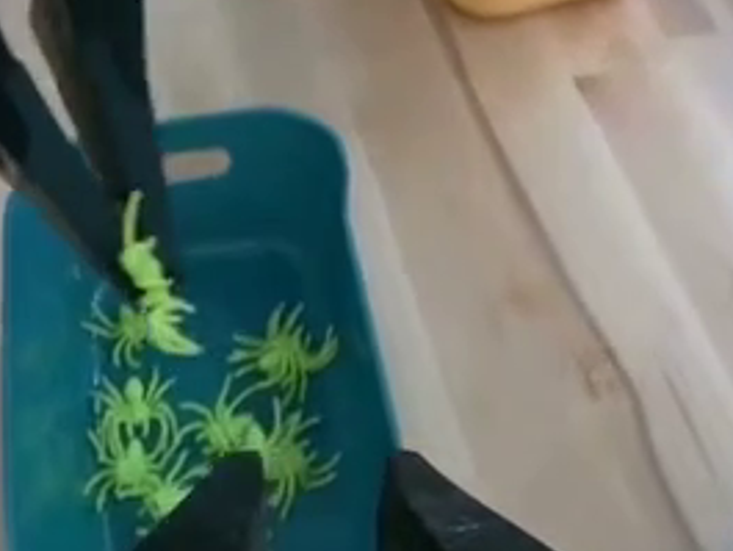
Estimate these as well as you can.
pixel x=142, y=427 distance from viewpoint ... 27.6cm
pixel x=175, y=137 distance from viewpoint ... 28.2cm
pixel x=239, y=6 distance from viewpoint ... 39.4cm
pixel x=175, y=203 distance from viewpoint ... 30.0cm
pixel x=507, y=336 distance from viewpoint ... 30.6cm
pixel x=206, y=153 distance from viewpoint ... 29.2cm
